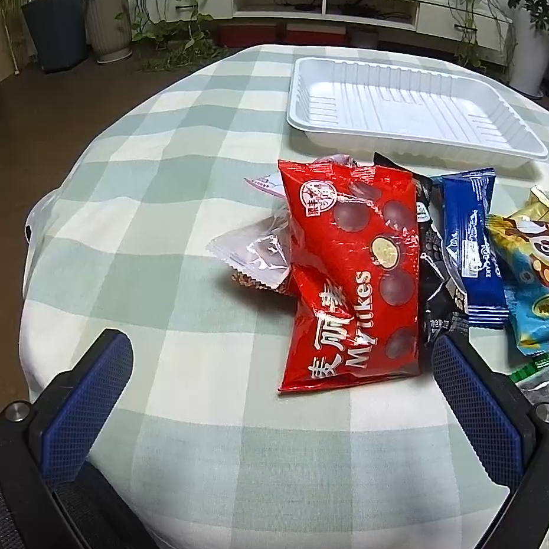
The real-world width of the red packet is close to 6.8 centimetres.
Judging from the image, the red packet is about 12.6 centimetres long.
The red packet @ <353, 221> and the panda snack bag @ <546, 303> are 15.5 centimetres apart.
